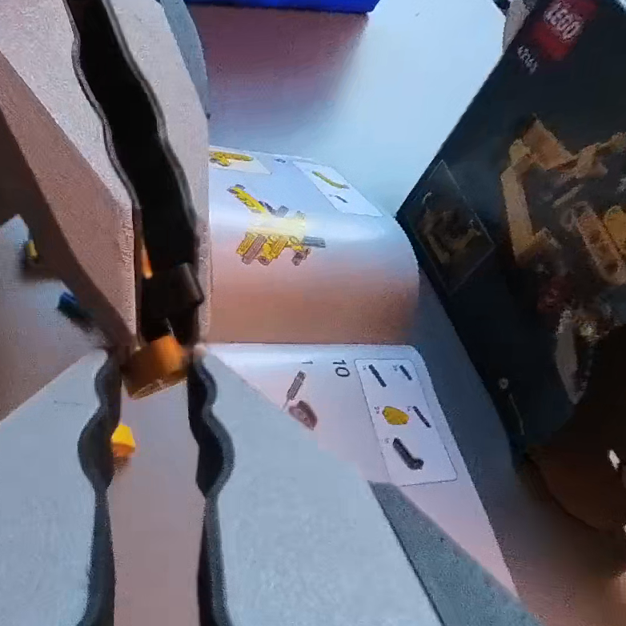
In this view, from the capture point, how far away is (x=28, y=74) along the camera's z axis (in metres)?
0.124

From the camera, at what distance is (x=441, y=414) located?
0.278 meters

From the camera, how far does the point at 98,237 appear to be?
0.123 m

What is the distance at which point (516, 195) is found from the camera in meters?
0.294

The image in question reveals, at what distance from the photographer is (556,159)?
278 mm

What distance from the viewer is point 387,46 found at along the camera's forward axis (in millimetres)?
468

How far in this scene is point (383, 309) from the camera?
0.288 meters

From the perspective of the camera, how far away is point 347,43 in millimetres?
449
